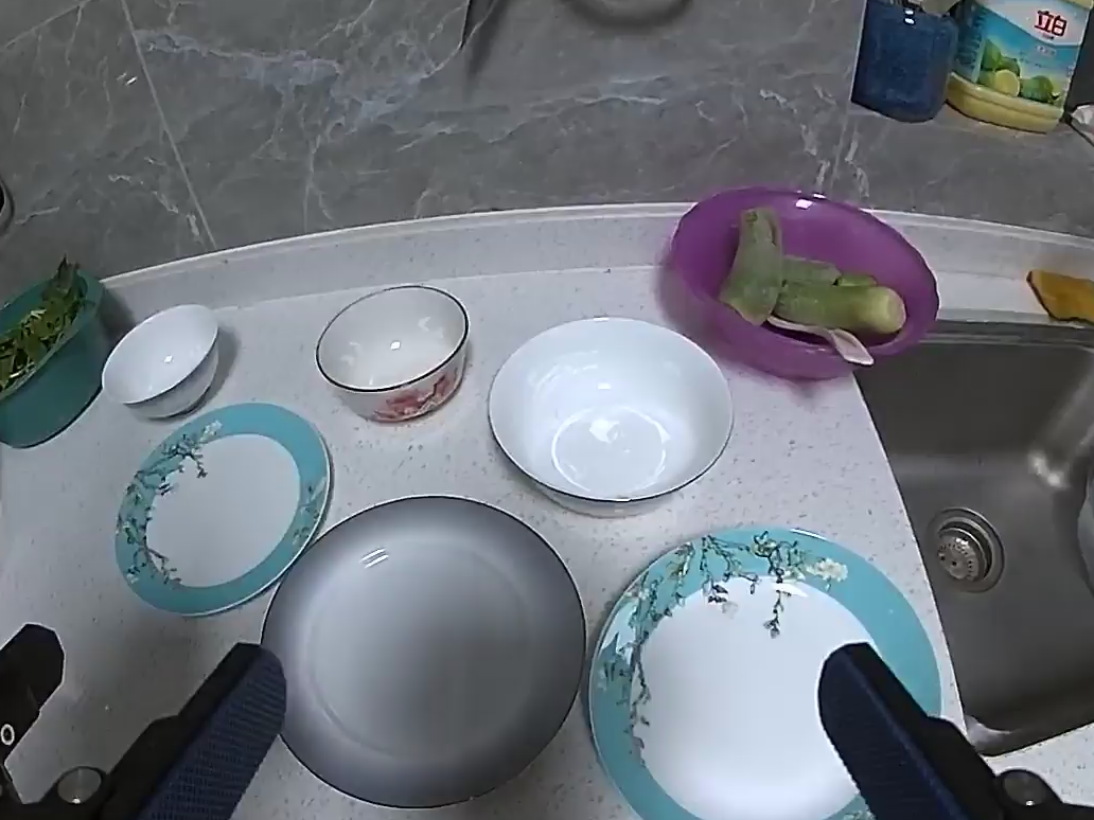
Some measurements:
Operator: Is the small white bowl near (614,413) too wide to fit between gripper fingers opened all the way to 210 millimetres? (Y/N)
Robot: N
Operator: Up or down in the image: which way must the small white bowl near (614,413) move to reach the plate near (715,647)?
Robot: Down
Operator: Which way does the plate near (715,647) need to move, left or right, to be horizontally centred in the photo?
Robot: Left
